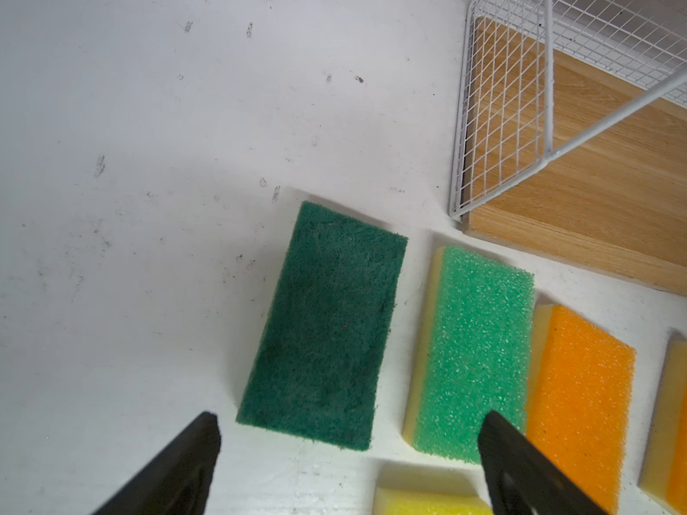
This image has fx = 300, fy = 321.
Should the light green sponge @ (472,354) go left or right if it is to be horizontally centred in this photo? -> left
Is the dark green sponge @ (309,395) situated farther than 30 mm from the tips of the gripper's fingers, straight-line? -> yes
Would going 130 mm forward take the gripper's fingertips beyond the light green sponge @ (472,354)? -> yes
In image coordinates, must the light green sponge @ (472,354) move up or down to reach the orange sponge @ (680,456)? -> down
If you use the orange sponge @ (680,456) as a reference, is the light green sponge @ (472,354) on the left or the right in the photo? -> left
